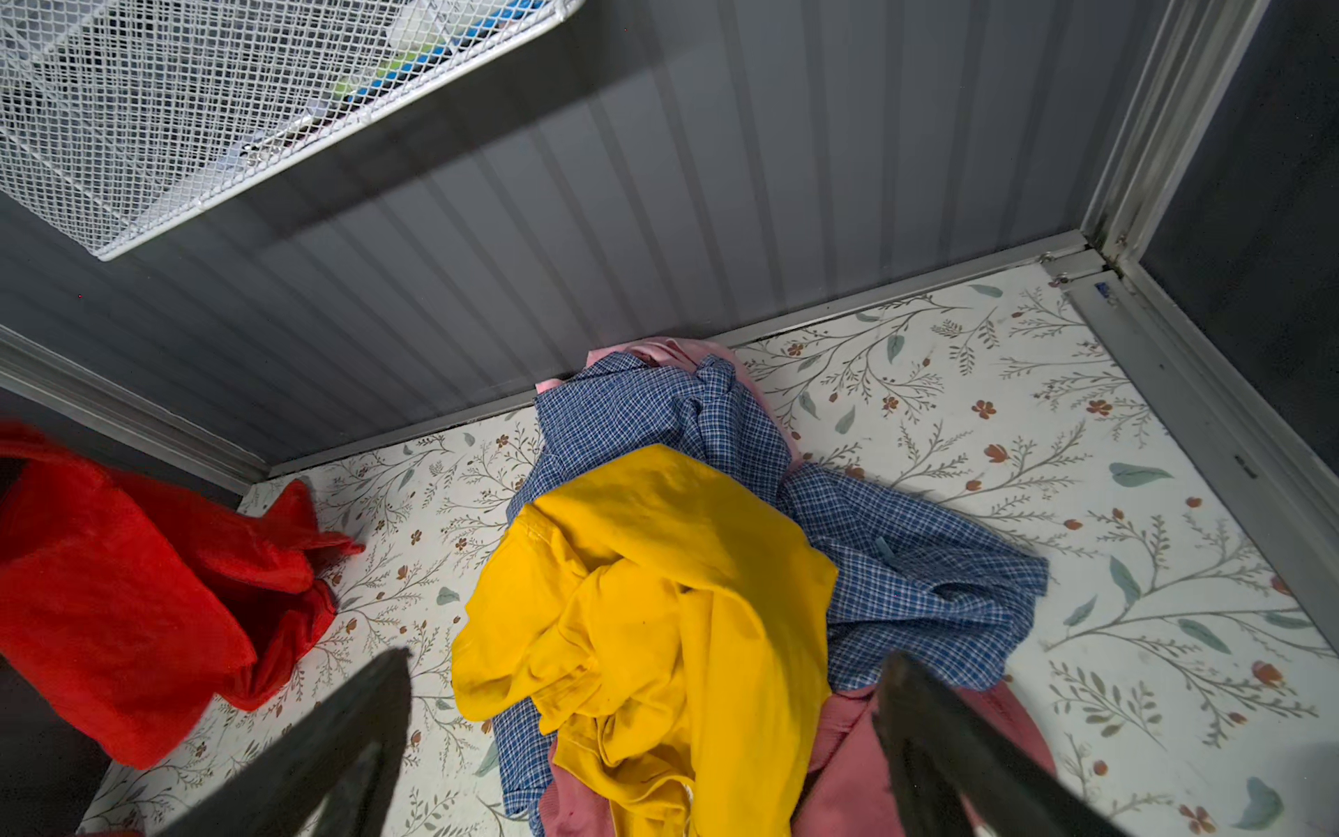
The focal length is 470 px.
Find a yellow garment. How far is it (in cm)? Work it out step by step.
Pixel: (648, 605)
Edges: (504, 537), (810, 751)
Span in pixels = √((810 − 504)² + (751 − 537)²) = 373 px
True span ≈ 23.3 cm
Distance = focal length × true span ÷ span in pixels = 470 × 23.3 ÷ 373 = 29.4 cm
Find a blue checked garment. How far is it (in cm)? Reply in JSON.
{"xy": [936, 591], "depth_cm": 29.4}
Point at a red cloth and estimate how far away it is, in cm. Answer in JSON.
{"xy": [164, 600], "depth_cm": 39.6}
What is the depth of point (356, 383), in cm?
65.2
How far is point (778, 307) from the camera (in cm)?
55.1
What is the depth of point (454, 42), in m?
0.244
